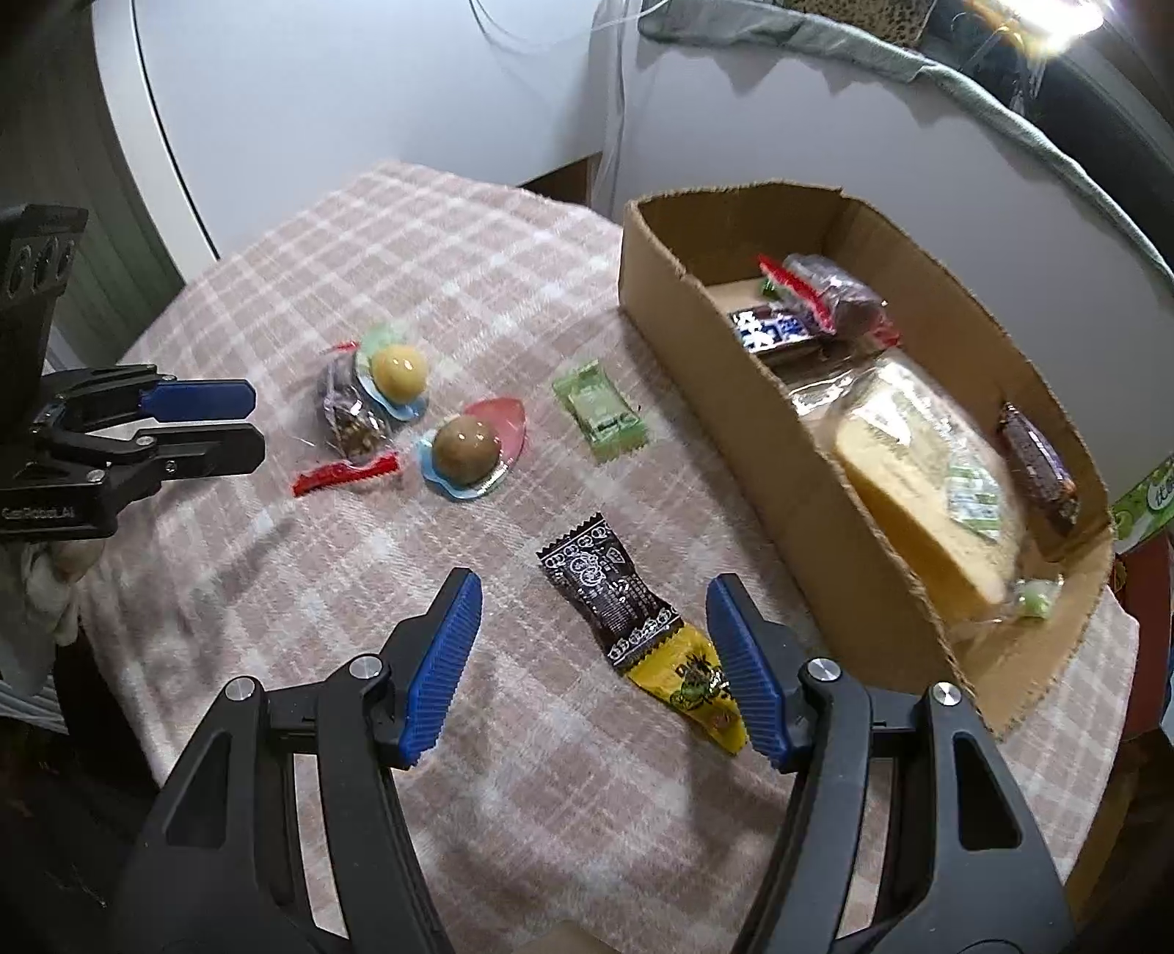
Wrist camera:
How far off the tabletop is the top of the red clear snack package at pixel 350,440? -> approximately 2.5 centimeters
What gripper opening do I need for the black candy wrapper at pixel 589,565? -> approximately 2.3 centimeters
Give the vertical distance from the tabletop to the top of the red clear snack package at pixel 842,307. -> approximately 5.2 centimeters
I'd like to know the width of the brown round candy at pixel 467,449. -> approximately 2.7 centimeters
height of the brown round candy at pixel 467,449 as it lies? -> approximately 1.5 centimeters
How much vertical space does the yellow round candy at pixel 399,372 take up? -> approximately 2.2 centimeters
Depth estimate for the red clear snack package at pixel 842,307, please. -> approximately 18.3 centimeters
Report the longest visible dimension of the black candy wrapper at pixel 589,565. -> approximately 5.0 centimeters
